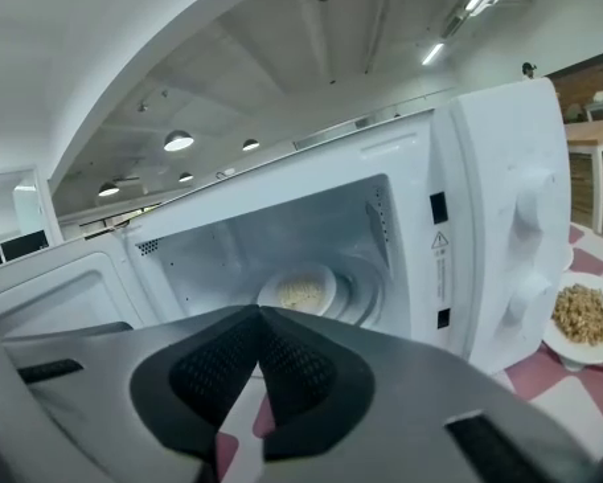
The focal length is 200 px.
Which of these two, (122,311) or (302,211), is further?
(302,211)

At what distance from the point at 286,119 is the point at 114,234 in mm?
4419

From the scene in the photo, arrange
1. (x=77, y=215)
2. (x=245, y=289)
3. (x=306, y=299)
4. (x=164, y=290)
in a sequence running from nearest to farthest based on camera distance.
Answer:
1. (x=164, y=290)
2. (x=306, y=299)
3. (x=245, y=289)
4. (x=77, y=215)

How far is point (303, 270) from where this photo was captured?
374 millimetres

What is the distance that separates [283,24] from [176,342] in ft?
10.190

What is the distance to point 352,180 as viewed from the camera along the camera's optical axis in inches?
5.36

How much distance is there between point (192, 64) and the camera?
1.696 meters

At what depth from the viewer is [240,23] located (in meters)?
1.365

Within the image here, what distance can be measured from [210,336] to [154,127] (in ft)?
13.318

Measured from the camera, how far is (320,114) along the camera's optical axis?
3720 millimetres

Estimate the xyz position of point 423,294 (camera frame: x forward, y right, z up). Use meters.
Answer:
(0.162, 0.102, -0.046)

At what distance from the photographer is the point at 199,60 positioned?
168.1cm

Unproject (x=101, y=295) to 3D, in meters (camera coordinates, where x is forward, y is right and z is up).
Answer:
(0.150, -0.209, -0.071)

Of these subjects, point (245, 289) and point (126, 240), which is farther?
point (245, 289)

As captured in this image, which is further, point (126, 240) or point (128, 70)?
point (128, 70)

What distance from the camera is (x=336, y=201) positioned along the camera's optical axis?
0.399m

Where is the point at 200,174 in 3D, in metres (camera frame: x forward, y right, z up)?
(4.085, -2.361, 1.554)

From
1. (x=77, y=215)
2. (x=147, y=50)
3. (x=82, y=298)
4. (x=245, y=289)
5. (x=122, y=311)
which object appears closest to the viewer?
(x=82, y=298)

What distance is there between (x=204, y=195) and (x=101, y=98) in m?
1.862

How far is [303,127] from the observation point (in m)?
3.867

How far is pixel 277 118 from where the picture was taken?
12.287 ft

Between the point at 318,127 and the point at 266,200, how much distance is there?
14.918ft

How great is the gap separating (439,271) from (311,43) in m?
3.498
